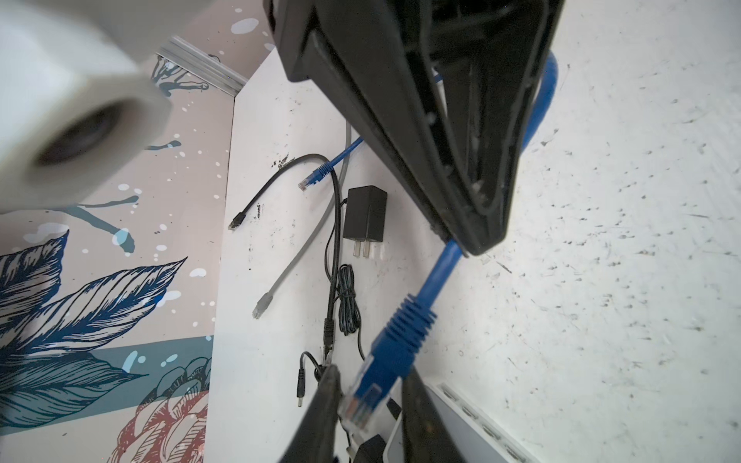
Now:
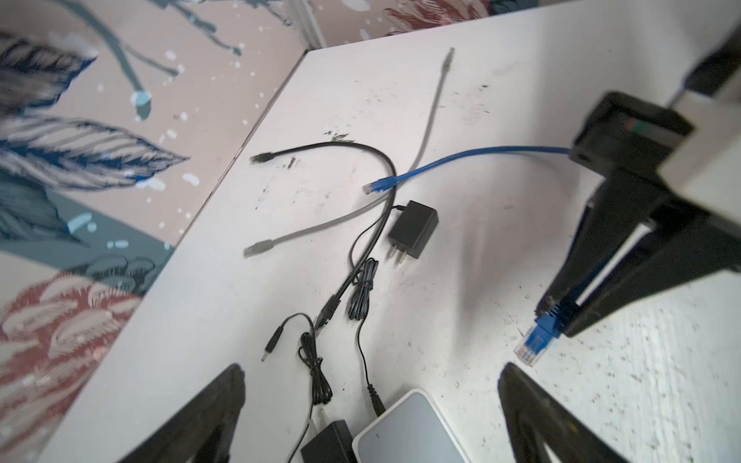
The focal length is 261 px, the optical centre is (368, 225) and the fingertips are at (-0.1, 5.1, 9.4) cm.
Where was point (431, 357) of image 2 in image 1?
[428, 336]
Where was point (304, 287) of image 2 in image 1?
[306, 322]
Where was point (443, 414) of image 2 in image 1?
[457, 394]
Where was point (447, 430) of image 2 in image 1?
[464, 418]
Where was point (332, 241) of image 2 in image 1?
[311, 265]
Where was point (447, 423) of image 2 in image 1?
[464, 403]
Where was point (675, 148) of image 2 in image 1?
out of view
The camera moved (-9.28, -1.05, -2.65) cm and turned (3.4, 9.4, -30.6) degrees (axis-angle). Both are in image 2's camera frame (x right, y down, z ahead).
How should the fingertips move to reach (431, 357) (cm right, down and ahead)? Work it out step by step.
Match in image 1: (428, 336)
Lens distortion: small
Corrected for the turn = (428, 336) rotated by (-3.4, -9.4, 30.6) degrees = (317, 358)
Shift in x = 317 - 431 = -114 px
Pixels from centre = 317 - 368 = -51 px
Depth = (focal length × move right - pixels from centre × move ahead) / shift = (261 × (-9.28) - (-51) × (-2.65)) / (-114) = (-2422.08 - 135.15) / (-114) = -2557.23 / (-114) = 22.4 cm
Right of the camera ≈ 5.4 cm
Down from the camera ≈ 10.7 cm
Offset = (right, down, depth) - fingertips = (5.4, 10.7, 22.4) - (-0.1, 5.1, 9.4) = (5.5, 5.6, 13.0) cm
If I closed now, would that point be between the fingertips? no
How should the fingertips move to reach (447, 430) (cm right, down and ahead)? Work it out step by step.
Match in image 1: (464, 418)
Lens distortion: small
Corrected for the turn = (464, 418) rotated by (-3.4, -9.4, 30.6) degrees = (306, 452)
Shift in x = 306 - 447 = -141 px
Pixels from centre = 306 - 368 = -62 px
Depth = (focal length × move right - pixels from centre × move ahead) / shift = (261 × (-9.28) - (-62) × (-2.65)) / (-141) = (-2422.08 - 164.3) / (-141) = -2586.38 / (-141) = 18.3 cm
Right of the camera ≈ 5.5 cm
Down from the camera ≈ 13.5 cm
Offset = (right, down, depth) - fingertips = (5.5, 13.5, 18.3) - (-0.1, 5.1, 9.4) = (5.6, 8.4, 8.9) cm
If I closed now, would that point be between the fingertips? no
